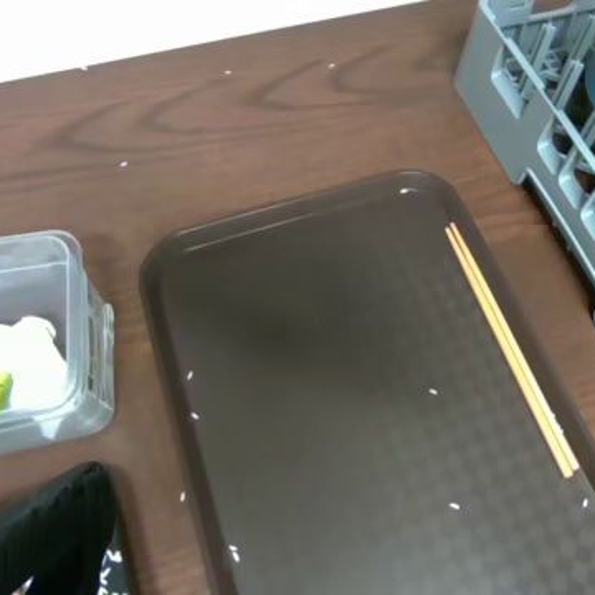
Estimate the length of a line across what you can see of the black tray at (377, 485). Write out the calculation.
Physical size ≈ 30.1 cm
Edges: (185, 465), (550, 373)
Size in the image = √((550 − 185)² + (465 − 373)²) = 376 px
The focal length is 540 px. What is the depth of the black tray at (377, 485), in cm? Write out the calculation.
Depth = focal length × physical size ÷ size in the image = 540 × 30.1 ÷ 376 = 43.2 cm
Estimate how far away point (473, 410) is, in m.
0.434
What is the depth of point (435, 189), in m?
0.527
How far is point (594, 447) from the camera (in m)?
0.429
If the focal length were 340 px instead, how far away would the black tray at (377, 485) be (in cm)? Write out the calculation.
Depth = focal length × physical size ÷ size in the image = 340 × 30.1 ÷ 376 = 27.2 cm
